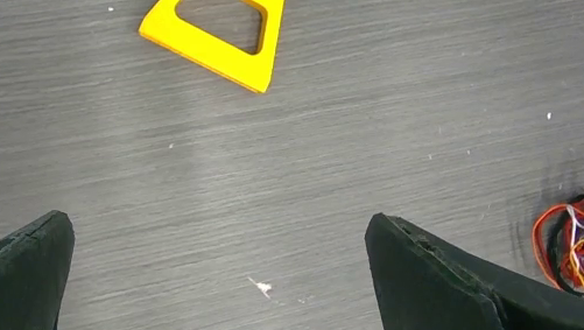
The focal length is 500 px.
From the camera, how far is the spot at pixel (153, 234) in centimetres? No need to be exact.
Answer: 35 centimetres or so.
Tell me how far into the scene the spot at pixel (529, 118) sits, measured from the camera. Answer in centimetres. No need to be exact.
Answer: Around 44 centimetres.
Say which is more distant from the camera: the spot at pixel (536, 208) or the spot at pixel (124, 311).
Answer: That's the spot at pixel (536, 208).
